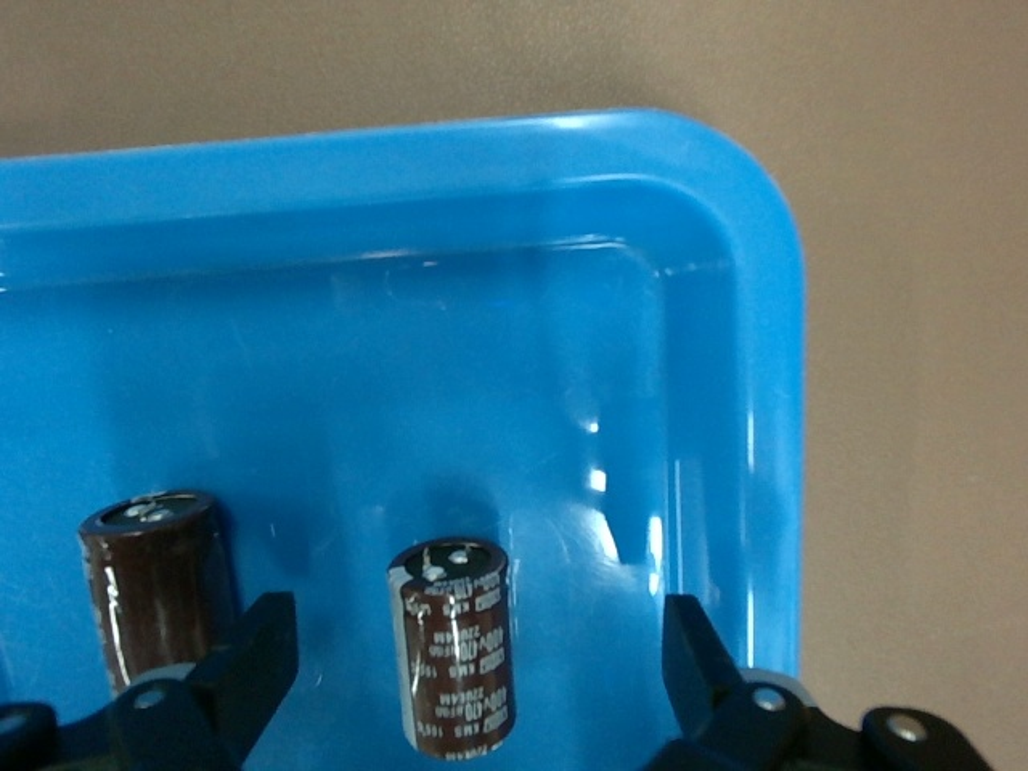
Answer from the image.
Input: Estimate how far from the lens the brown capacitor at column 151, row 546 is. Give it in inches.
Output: The camera is 5.7 in from the brown capacitor at column 151, row 546.
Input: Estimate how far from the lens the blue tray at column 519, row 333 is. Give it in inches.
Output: The camera is 6.3 in from the blue tray at column 519, row 333.
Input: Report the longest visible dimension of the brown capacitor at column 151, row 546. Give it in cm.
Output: I'd guess 4.3 cm.
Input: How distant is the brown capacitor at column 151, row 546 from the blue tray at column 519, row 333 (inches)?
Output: roughly 4.0 in
